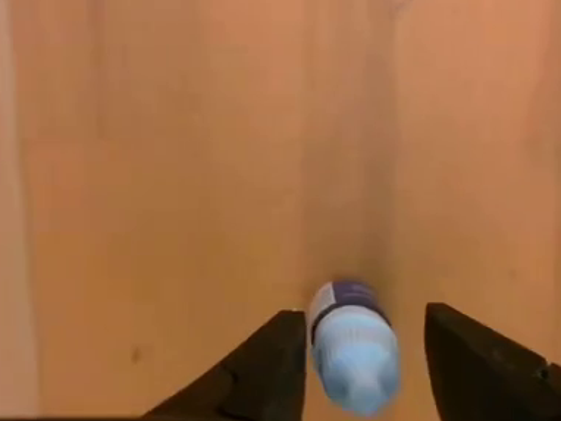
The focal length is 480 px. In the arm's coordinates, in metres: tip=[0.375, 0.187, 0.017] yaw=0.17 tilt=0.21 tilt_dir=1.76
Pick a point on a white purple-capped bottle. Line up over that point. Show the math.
White purple-capped bottle: at (356, 355)
Where the gripper would land: (368, 321)
Offset right in the image ≈ -0.004 m
Offset up in the image ≈ -0.001 m
Image right, in the arm's axes = (cos(yaw), sin(yaw)) = (cos(0.17), sin(0.17)) = (0.986, 0.169)
Image up, in the arm's axes = (-sin(yaw), cos(yaw)) = (-0.169, 0.986)
Move = offset right × image right + offset up × image up = -0.004 × (0.986, 0.169) + (-0.001) × (-0.169, 0.986) = (-0.004, -0.002) m
Goal = tip + move = (0.375, 0.187) + (-0.004, -0.002) = (0.371, 0.185) m
Distance to move = √((-0.004)² + (-0.002)²) = 0.004 m
Lined up before moving (within 0.02 m)? 0.004 < 0.02, so yes
